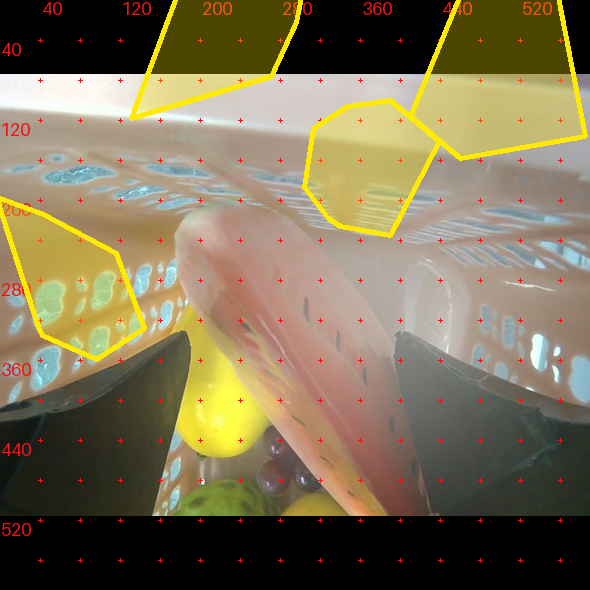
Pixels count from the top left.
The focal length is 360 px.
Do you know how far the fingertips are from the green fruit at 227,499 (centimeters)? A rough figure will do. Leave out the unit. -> 12
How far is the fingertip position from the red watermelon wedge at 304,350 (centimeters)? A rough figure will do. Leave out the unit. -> 5
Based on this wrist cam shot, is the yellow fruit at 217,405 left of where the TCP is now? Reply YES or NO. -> YES
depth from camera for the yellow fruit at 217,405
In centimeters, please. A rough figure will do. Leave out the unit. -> 17
